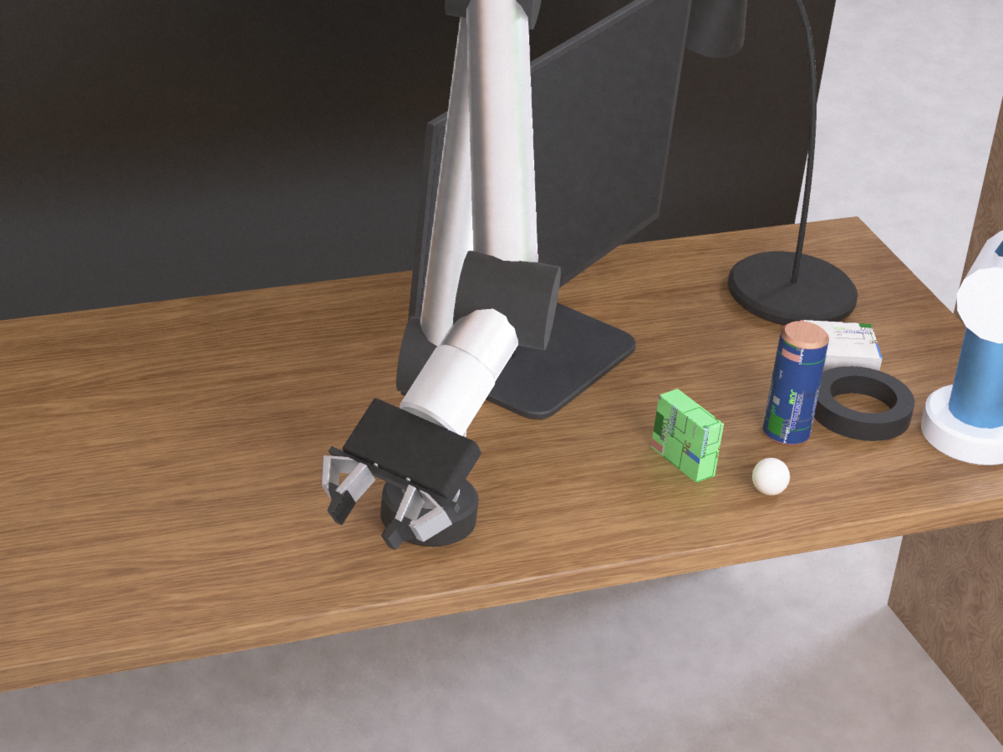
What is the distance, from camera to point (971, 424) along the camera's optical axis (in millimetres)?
2933

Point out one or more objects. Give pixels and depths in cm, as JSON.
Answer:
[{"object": "ball", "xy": [771, 476], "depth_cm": 281.8}]

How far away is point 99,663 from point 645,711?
1214mm

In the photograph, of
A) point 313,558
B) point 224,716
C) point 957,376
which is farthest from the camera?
point 224,716

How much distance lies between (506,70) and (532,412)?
589 millimetres

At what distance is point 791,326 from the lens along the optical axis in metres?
2.881

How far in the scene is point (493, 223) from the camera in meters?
2.353

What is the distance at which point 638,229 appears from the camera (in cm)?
313.6

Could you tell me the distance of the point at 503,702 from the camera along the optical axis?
356.0 cm

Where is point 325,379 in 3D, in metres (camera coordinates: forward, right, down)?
(2.944, -0.195, 0.004)

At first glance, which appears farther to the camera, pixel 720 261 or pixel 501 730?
pixel 501 730

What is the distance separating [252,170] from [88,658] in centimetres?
85.7

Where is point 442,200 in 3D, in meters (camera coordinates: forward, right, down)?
(2.557, -0.057, -0.169)

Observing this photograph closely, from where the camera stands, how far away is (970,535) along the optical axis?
359.5 cm

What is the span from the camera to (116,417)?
284.2 centimetres

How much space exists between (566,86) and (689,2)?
0.855 feet

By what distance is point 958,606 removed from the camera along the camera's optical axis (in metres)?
3.649

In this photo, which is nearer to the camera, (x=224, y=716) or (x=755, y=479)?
(x=755, y=479)
